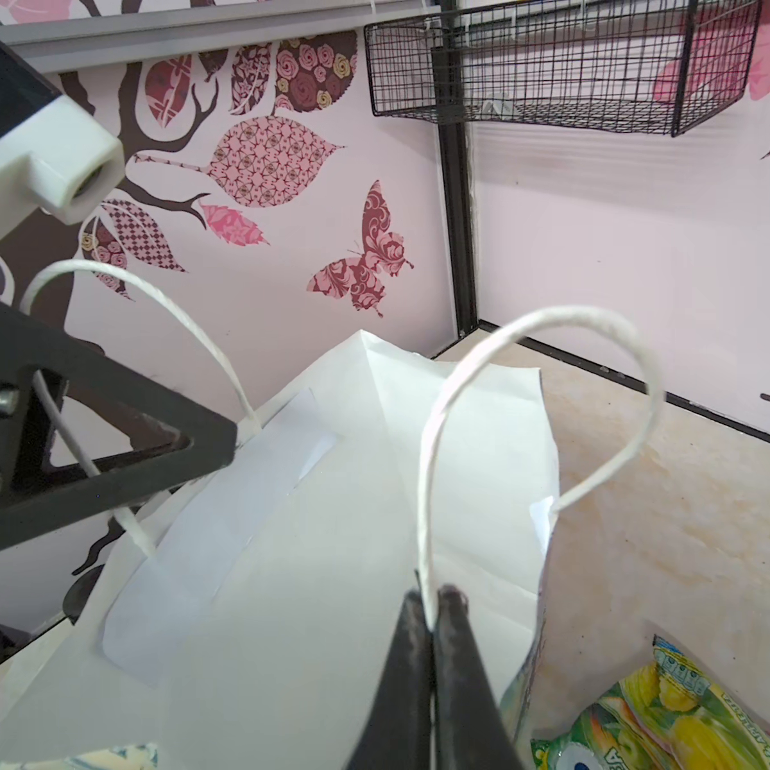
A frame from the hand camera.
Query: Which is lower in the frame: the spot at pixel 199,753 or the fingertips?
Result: The spot at pixel 199,753.
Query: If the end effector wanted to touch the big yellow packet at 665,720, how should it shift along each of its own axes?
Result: 16.1 cm to the right, 24.6 cm down, 9.7 cm forward.
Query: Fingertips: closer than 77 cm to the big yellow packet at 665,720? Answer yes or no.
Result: Yes.
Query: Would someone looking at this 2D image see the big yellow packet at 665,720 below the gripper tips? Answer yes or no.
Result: Yes.
